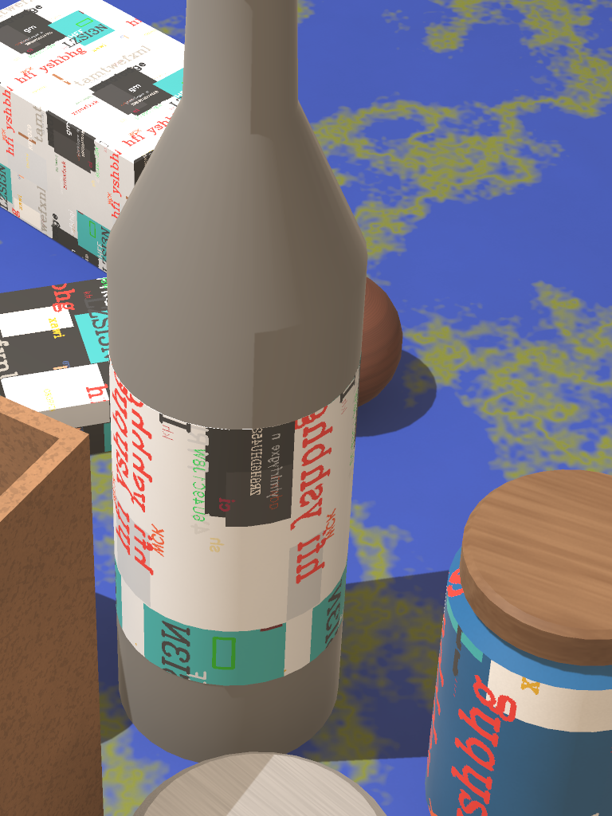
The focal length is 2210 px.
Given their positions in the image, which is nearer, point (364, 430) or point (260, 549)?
point (260, 549)

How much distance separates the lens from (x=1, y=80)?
923 millimetres

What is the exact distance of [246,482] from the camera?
2.138ft

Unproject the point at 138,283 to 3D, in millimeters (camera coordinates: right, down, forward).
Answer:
(-47, -35, 621)

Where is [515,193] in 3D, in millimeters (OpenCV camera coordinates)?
(94, -96, 990)

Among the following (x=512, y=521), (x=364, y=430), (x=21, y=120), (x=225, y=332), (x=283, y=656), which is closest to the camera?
(x=225, y=332)

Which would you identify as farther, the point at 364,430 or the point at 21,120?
the point at 21,120

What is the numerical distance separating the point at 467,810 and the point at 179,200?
21.7 centimetres

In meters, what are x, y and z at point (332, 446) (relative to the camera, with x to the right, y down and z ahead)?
(0.008, 0.012, 0.662)

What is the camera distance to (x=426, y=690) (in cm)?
76.5

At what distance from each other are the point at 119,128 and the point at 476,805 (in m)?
0.344

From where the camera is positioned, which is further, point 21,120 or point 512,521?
point 21,120

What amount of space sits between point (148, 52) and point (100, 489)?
0.213 meters

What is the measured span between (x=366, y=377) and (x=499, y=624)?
220mm

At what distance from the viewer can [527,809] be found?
67.3cm

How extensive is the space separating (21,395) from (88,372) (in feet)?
0.091

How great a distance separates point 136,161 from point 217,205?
0.287 m

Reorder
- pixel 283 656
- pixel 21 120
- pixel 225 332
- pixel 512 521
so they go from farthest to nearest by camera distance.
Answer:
1. pixel 21 120
2. pixel 283 656
3. pixel 512 521
4. pixel 225 332

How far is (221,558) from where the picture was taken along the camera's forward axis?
2.205 feet

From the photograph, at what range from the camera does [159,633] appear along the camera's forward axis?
27.72 inches

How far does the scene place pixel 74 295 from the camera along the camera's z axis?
34.60 inches

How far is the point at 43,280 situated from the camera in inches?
36.60

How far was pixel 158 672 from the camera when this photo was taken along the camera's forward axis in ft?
2.352
